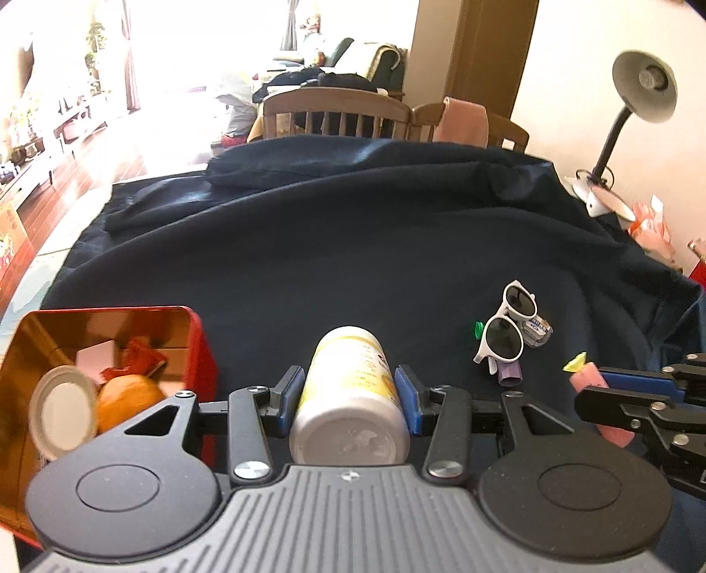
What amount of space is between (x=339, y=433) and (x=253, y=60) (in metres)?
4.703

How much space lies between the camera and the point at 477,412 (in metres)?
0.094

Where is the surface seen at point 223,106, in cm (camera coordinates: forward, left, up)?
(237.8, 108.8, 162.5)

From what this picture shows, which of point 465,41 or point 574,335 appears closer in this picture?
point 574,335

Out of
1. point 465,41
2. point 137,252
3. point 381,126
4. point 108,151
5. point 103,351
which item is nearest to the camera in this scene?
point 103,351

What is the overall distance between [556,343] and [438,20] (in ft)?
7.014

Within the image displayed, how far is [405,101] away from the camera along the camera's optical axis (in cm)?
186.1

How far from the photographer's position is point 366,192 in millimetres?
379

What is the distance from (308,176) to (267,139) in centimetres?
10.9

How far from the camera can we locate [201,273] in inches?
12.21

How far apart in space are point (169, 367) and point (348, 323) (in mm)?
160

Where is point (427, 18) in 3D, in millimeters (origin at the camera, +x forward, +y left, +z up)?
(1453, -477, 1690)

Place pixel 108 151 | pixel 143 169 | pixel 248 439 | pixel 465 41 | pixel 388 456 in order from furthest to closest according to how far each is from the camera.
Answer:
pixel 108 151
pixel 143 169
pixel 465 41
pixel 388 456
pixel 248 439

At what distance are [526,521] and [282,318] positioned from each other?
265 mm

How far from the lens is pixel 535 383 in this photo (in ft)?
0.859

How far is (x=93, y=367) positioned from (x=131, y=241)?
0.143 metres

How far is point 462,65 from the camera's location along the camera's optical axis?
5.699ft

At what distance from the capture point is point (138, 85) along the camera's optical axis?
3023mm

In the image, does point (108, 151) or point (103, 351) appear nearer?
point (103, 351)

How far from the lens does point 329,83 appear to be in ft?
5.056

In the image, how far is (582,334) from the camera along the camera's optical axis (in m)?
0.299

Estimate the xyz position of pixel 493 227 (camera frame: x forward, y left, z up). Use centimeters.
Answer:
(41.3, -19.5, 9.1)

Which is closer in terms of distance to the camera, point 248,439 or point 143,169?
point 248,439
